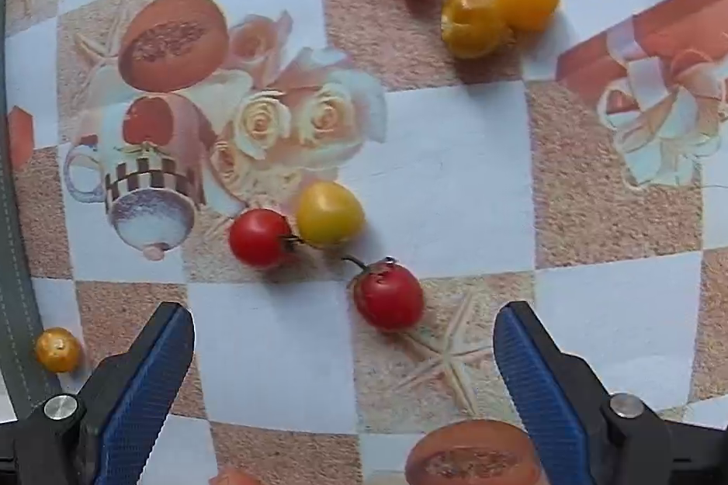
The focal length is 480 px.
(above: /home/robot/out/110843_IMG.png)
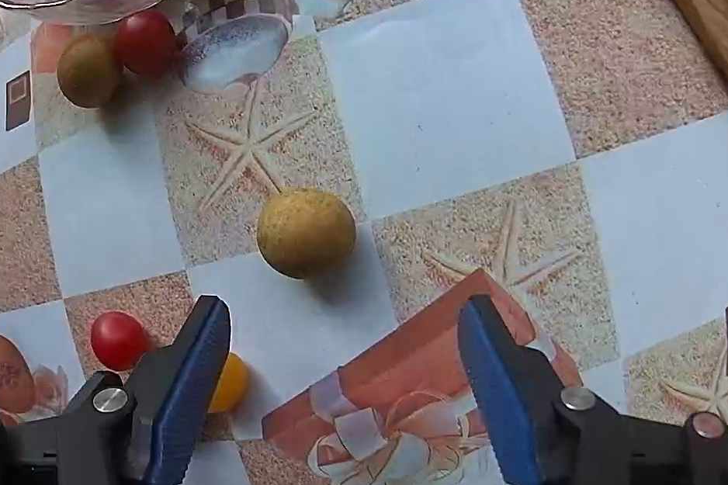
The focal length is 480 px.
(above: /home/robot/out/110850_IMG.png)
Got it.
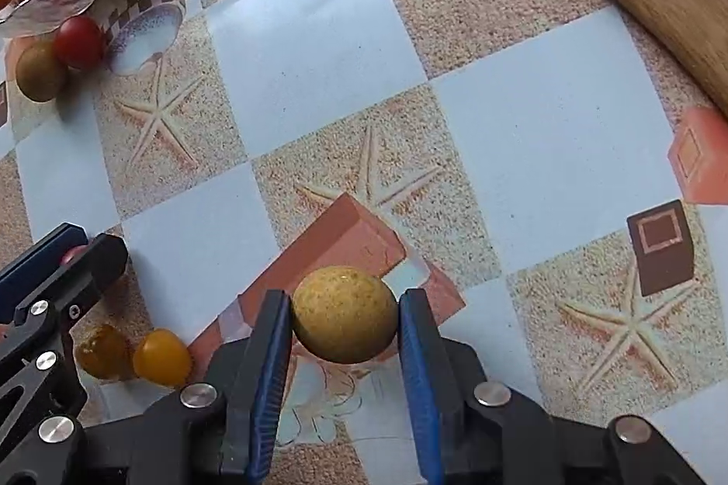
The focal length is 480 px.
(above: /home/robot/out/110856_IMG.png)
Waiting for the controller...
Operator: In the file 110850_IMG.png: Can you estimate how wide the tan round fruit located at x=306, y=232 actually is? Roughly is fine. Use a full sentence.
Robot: The real width of the tan round fruit located at x=306, y=232 is roughly 0.03 m.
